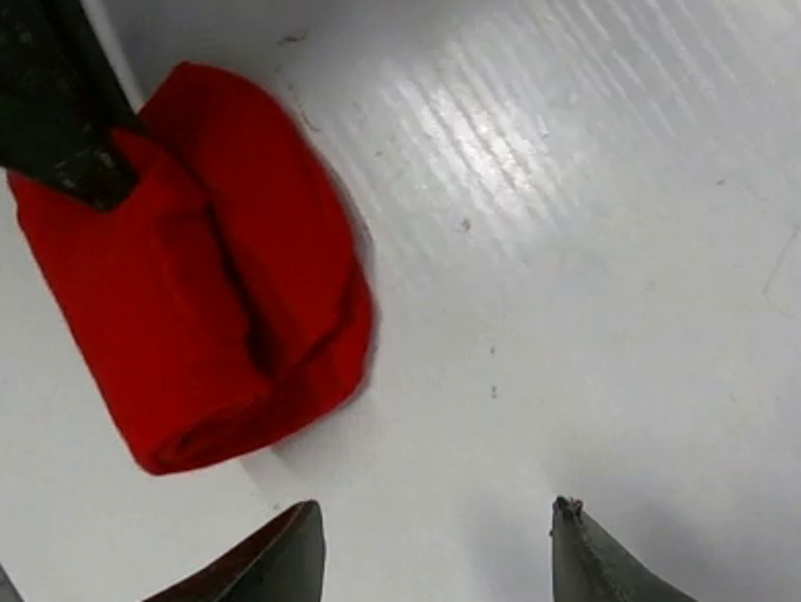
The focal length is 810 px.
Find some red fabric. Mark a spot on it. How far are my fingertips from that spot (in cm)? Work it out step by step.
Where the fingertips would meet: at (433, 523), depth ≈ 14.9 cm
Red fabric: at (214, 298), depth ≈ 19.5 cm
Forward = object depth − fingertip depth = 19.5 − 14.9 = 4.6 cm
Right of the fingertips ≈ -5.5 cm
Down from the fingertips ≈ -4.9 cm
Total distance = √(forward² + right² + down²) = √(4.6² + (-5.5)² + (-4.9)²) = 8.7 cm
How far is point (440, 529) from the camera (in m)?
0.212
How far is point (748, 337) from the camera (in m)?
0.166
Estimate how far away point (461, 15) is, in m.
0.174
